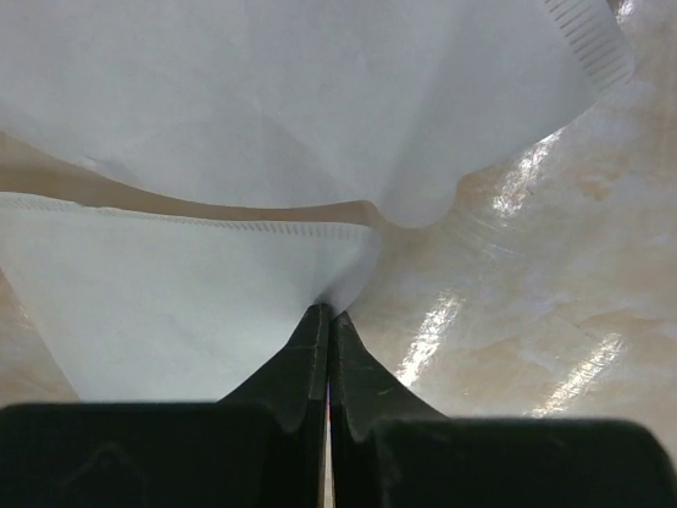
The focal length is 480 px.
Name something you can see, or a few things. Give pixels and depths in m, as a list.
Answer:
- beige marbled tabletop (562, 272): 0.130 m
- white paper coffee filter (172, 321): 0.159 m

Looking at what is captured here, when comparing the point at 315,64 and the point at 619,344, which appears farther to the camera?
the point at 619,344

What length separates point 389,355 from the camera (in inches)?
6.25

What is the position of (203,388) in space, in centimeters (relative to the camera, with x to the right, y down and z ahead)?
(-5.3, 5.2, 18.2)

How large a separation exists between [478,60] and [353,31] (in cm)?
2.6

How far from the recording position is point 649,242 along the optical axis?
12.2cm

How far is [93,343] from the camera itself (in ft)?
0.562

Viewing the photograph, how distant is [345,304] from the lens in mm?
146

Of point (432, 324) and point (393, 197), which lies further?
point (432, 324)

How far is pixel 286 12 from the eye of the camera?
0.095 meters

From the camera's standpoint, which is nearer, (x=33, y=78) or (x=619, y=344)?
(x=33, y=78)

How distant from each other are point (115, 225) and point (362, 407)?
0.097 meters

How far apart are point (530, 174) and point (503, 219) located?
1.3 cm

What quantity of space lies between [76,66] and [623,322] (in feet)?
0.520

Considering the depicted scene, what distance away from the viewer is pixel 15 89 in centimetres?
11.1

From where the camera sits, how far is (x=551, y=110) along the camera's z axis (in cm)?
10.3

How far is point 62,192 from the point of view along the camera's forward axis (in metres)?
0.130

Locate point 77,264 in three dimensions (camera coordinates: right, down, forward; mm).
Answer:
(-82, 3, 147)
